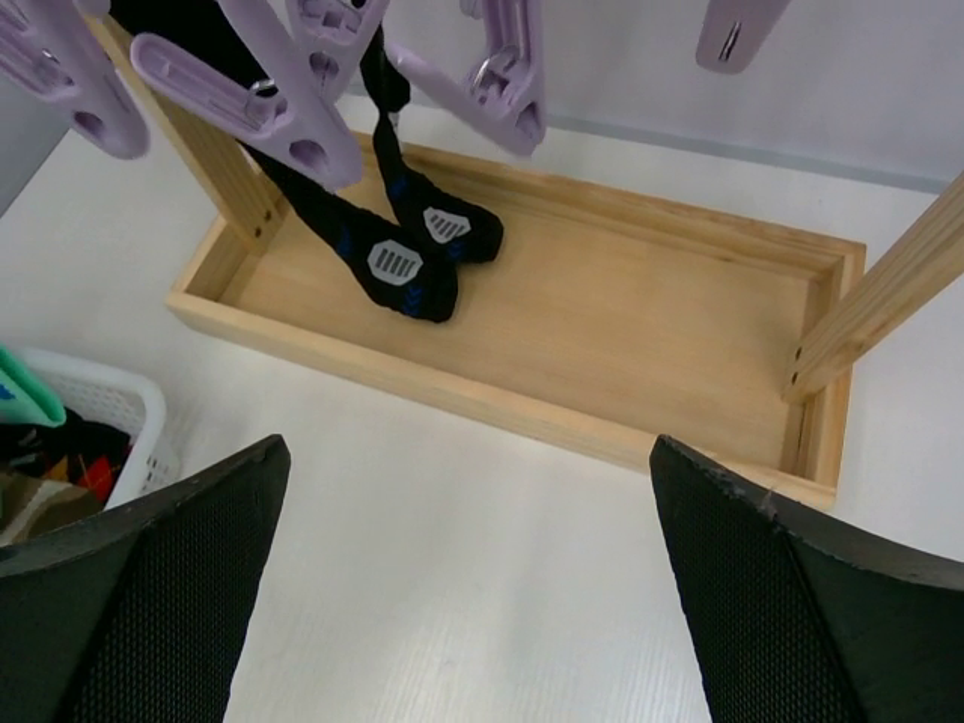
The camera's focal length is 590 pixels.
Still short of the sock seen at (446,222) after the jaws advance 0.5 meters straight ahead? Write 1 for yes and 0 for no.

0

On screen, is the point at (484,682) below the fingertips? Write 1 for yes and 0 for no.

1

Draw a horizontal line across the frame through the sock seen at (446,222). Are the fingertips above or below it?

below

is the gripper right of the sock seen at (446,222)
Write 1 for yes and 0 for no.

1

